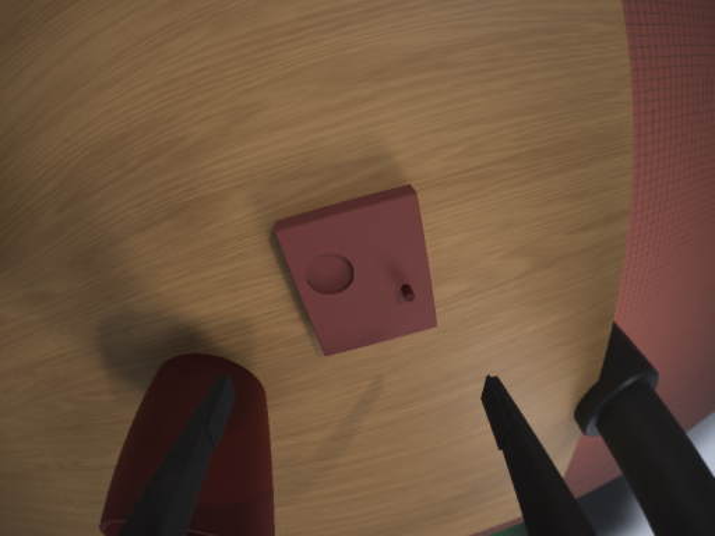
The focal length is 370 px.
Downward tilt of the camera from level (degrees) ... 58°
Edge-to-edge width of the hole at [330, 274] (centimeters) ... 2.1 cm
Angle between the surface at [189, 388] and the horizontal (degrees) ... 85°
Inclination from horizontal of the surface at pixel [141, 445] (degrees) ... 88°
